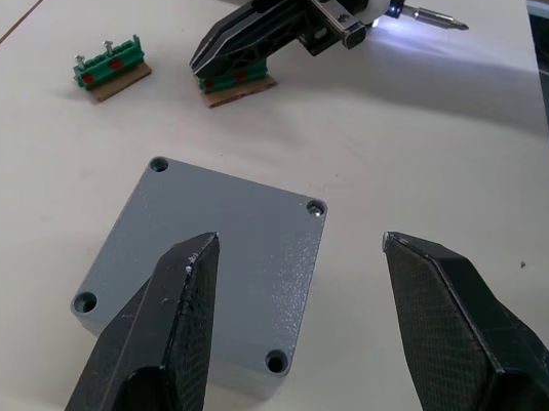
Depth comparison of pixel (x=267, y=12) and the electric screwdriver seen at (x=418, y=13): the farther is the electric screwdriver seen at (x=418, y=13).
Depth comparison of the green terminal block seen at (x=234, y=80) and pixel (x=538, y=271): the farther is the green terminal block seen at (x=234, y=80).
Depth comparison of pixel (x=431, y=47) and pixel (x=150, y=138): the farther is pixel (x=431, y=47).
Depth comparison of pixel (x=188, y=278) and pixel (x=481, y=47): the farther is pixel (x=481, y=47).
